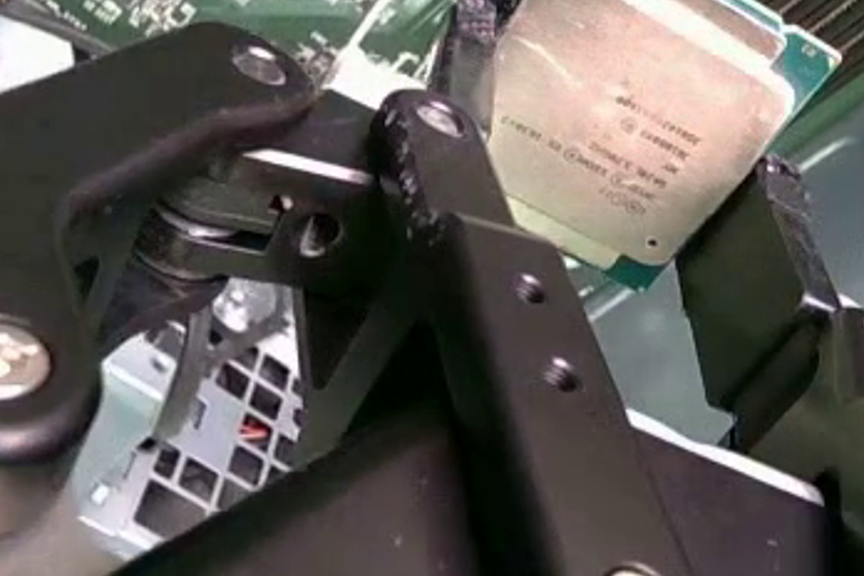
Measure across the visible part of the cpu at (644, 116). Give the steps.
True span ≈ 4.2 cm
Endpoints: (501, 28), (742, 177)
Apparent span = √((742 − 501)² + (177 − 28)²) = 283 px
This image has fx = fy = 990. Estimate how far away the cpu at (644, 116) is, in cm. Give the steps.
Depth = focal length × true span / apparent span = 990 × 4.2 / 283 = 14.7 cm
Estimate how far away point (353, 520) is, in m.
0.07
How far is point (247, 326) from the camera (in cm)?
32.9
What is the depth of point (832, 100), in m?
0.27
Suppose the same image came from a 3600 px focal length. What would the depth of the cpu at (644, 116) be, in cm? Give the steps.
Depth = focal length × true span / apparent span = 3600 × 4.2 / 283 = 53.4 cm
